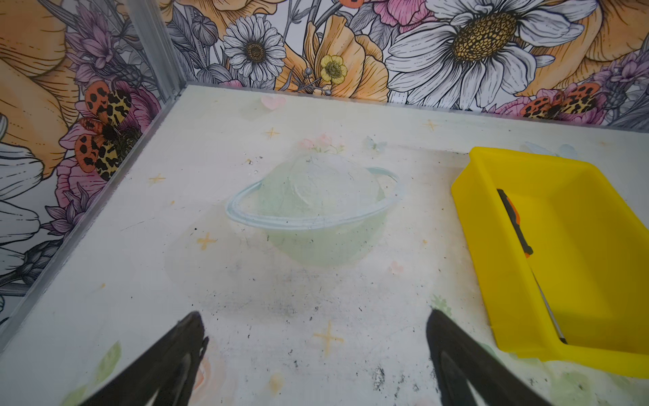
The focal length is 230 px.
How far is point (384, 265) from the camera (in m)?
0.294
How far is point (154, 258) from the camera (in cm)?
27.7
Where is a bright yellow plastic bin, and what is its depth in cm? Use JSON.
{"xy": [586, 235], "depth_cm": 31.4}
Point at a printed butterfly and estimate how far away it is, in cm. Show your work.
Position in the image: (102, 150)
Opposite edges: (84, 171), (123, 91)
Apparent size = √((123 - 84)² + (171 - 91)²) = 89 px
Physical size ≈ 15.0 cm
Distance = focal length · physical size / apparent size = 230 · 15.0 / 89 = 38.8 cm
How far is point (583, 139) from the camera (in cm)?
48.6
